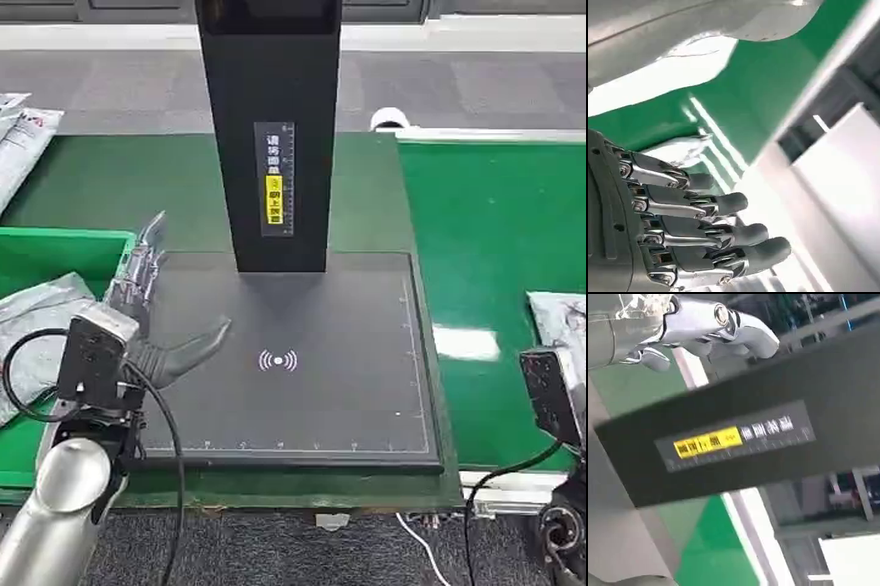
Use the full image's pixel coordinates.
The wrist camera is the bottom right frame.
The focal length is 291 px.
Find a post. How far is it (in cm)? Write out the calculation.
Pixel: (765, 437)
Edge pixels: (790, 355), (833, 471)
Span in the image = sqrt((833 - 790)**2 + (471 - 355)**2) = 124 px
Real span ~ 14.5 cm
Depth = focal length * real span / span in the image = 291 * 14.5 / 124 = 34.0 cm
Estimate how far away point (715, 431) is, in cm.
37.0
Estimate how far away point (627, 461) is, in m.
0.439
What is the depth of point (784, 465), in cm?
35.6
